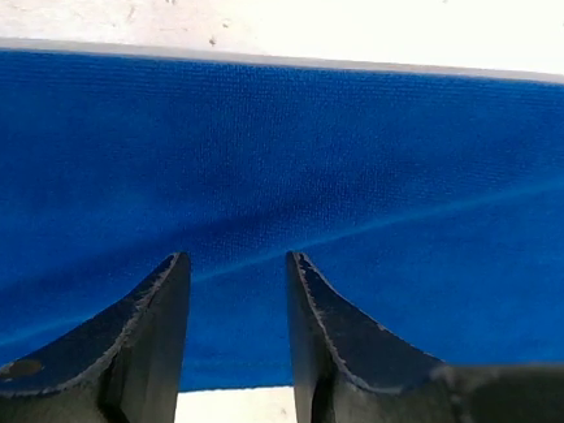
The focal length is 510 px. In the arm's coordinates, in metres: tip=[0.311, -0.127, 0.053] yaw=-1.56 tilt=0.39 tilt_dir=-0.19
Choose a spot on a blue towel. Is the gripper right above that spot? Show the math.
Blue towel: at (490, 215)
Spot straight below the gripper: (233, 191)
Gap right in the picture: about 0.101 m
Gap up in the picture: about -0.015 m
Picture right, in the arm's axes = (cos(yaw), sin(yaw)) = (cos(-1.56), sin(-1.56)) = (0.011, -1.000)
Picture up, in the arm's axes = (-sin(yaw), cos(yaw)) = (1.000, 0.011)
Move = gap right * picture right + gap up * picture up = 0.101 * (0.011, -1.000) + (-0.015) * (1.000, 0.011) = (-0.014, -0.101) m
Target = tip + move = (0.311, -0.127) + (-0.014, -0.101) = (0.297, -0.228) m
Distance to move = sqrt((-0.014)^2 + (-0.101)^2) = 0.102 m
Lined up (within 0.02 m)? 0.102 >= 0.02, so no
